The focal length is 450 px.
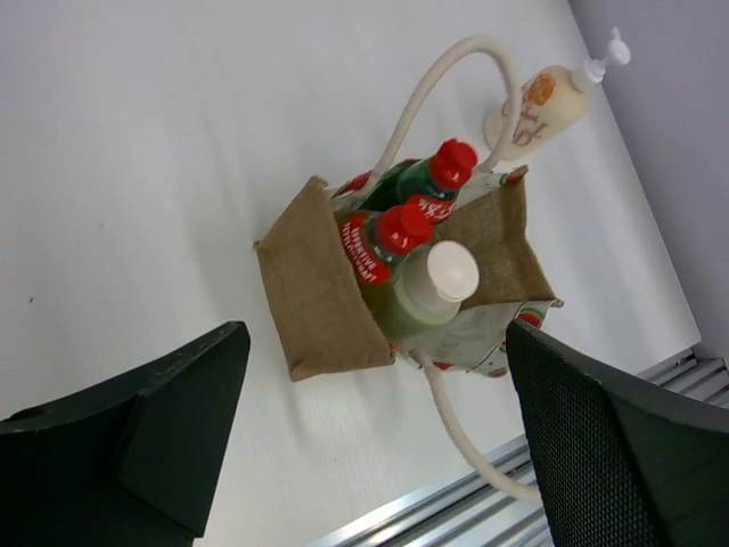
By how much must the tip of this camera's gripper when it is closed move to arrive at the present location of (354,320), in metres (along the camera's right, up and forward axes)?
(-0.012, -0.014, 0.166)

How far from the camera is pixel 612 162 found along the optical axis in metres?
0.74

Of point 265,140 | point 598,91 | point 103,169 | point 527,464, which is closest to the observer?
point 103,169

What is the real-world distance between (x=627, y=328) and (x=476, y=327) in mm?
361

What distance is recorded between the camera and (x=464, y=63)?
64.0cm

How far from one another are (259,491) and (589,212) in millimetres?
596

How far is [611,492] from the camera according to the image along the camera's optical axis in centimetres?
8.1

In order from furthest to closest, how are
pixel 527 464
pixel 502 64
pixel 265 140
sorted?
pixel 527 464 → pixel 265 140 → pixel 502 64

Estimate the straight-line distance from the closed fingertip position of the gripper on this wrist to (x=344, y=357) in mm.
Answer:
194

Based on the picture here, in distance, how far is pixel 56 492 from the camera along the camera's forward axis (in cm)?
6.4

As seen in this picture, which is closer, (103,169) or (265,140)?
(103,169)

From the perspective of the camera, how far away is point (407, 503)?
0.44 metres

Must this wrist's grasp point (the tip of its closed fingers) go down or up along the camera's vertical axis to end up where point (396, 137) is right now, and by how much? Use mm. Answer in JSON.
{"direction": "up", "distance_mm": 112}

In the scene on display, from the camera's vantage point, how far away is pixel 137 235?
389mm

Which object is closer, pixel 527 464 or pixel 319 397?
pixel 319 397

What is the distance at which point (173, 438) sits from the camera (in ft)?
0.32

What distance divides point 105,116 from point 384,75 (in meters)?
0.33

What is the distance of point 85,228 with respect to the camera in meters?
0.37

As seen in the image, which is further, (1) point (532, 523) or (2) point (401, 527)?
(1) point (532, 523)

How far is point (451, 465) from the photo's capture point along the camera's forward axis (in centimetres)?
46.9

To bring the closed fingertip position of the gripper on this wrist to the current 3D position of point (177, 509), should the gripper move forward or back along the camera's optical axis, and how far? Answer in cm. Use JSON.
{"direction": "back", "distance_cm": 5.0}

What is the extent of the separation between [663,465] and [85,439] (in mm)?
89

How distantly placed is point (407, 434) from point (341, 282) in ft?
0.72

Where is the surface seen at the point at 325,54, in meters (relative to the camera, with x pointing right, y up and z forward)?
(-0.054, 0.265, 0.534)

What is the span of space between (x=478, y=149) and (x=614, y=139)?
12.52 inches

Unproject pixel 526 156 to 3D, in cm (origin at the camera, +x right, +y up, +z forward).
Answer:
(22.8, 17.1, 64.7)

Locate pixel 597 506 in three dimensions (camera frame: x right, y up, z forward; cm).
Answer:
(4.5, -4.6, 8.7)
